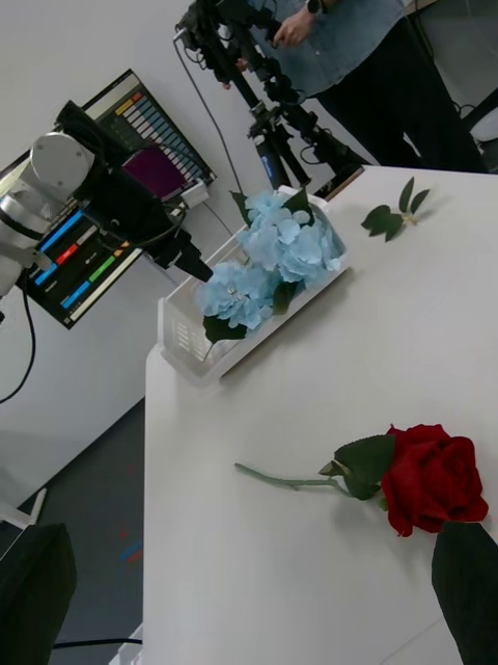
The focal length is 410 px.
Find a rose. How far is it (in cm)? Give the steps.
Location: (427, 476)
Edges: (382, 486), (476, 466)
Span in the image = √((476 - 382)² + (486 - 466)²) = 96 px
Real span ≈ 7.5 cm
Distance = focal length · real span / span in the image = 410 · 7.5 / 96 = 32.0 cm
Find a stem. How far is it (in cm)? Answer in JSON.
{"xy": [287, 483], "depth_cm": 46.5}
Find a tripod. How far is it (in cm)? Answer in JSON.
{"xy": [201, 26], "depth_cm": 96.8}
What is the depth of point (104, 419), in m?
2.908
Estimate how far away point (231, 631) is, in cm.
39.0
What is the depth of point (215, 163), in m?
2.279
